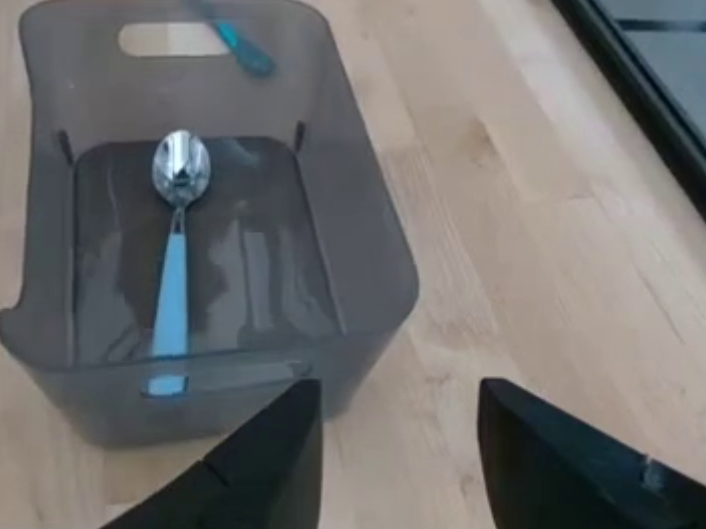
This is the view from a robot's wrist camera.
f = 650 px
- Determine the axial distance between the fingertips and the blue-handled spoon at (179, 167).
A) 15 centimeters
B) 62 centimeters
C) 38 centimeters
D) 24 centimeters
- D)
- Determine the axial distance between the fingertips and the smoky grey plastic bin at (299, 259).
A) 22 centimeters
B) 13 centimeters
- A)
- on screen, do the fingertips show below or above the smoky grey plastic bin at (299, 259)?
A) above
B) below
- B)
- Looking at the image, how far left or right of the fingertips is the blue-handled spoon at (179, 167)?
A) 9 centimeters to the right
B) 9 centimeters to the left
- B)
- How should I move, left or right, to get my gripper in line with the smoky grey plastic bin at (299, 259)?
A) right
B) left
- B)
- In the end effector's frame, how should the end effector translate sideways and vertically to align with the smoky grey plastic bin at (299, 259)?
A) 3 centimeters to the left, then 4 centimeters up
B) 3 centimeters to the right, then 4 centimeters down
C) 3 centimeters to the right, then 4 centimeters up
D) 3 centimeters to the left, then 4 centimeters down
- D)
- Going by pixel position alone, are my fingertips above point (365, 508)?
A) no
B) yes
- B)
